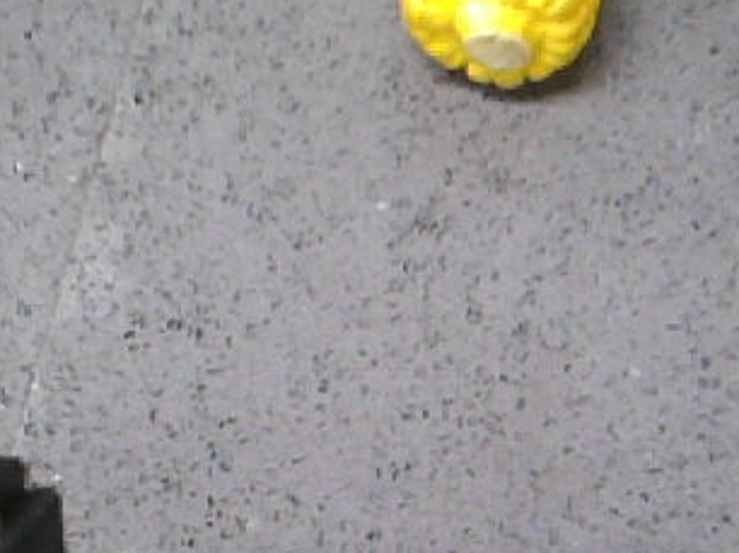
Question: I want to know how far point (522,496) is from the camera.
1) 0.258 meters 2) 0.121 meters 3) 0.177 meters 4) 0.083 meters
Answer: 1

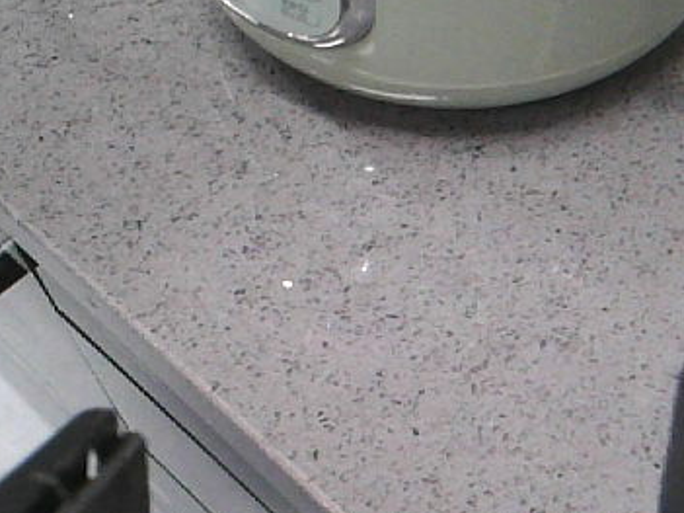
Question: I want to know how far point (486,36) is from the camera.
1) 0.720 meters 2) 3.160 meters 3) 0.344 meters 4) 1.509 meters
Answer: 3

